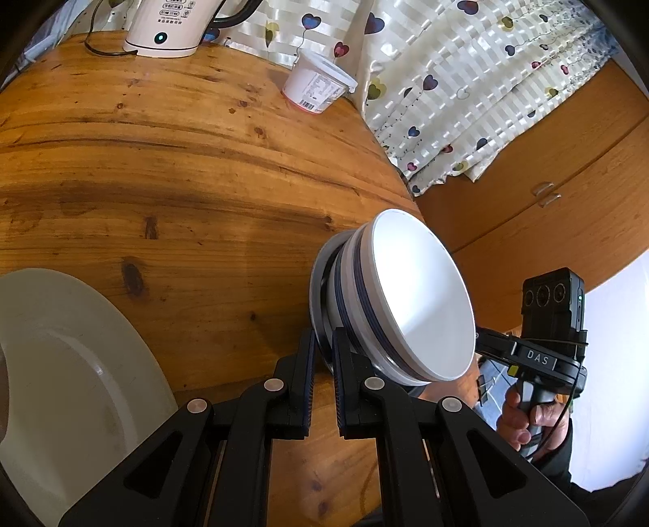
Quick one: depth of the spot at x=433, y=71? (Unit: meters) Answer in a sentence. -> The distance between the lens and the spot at x=433, y=71 is 0.566 m.
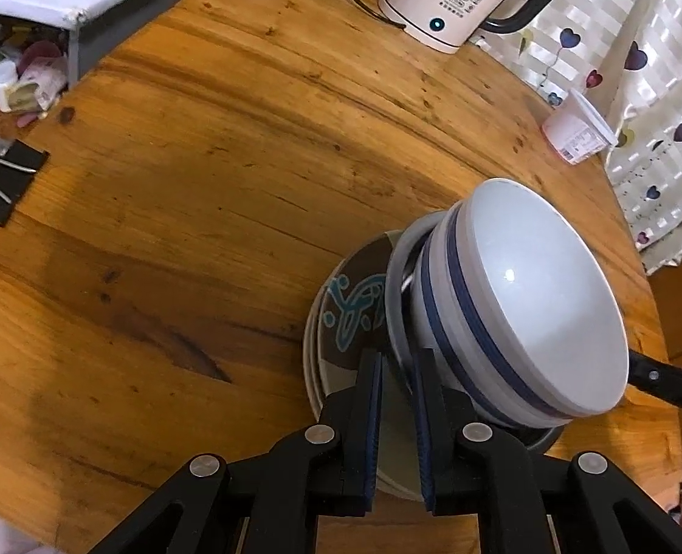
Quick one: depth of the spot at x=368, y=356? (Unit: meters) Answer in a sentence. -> The distance between the lens and the spot at x=368, y=356 is 0.114 m.
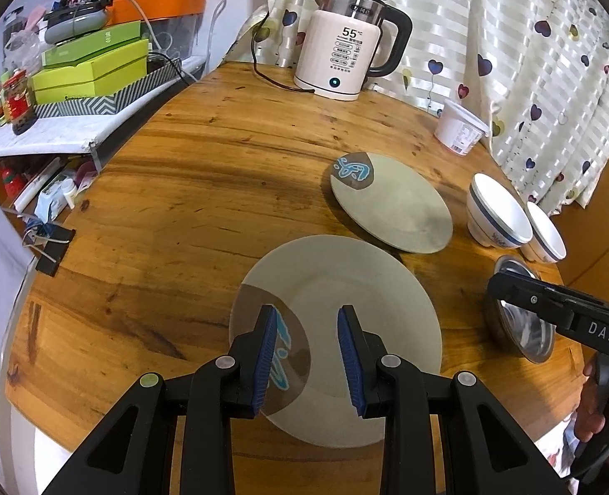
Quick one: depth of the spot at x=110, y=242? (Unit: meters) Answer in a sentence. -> The distance between the lens and the spot at x=110, y=242 is 0.172 m.
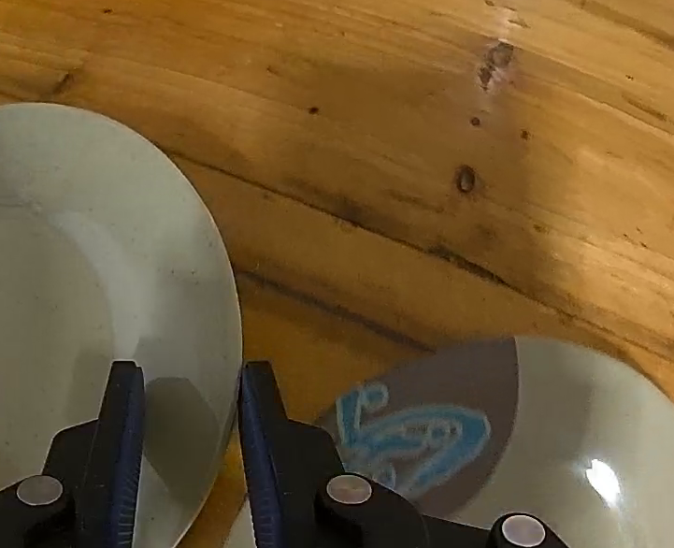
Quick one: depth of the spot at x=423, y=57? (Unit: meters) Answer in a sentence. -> The distance between the lens and the spot at x=423, y=57 is 0.221 m.
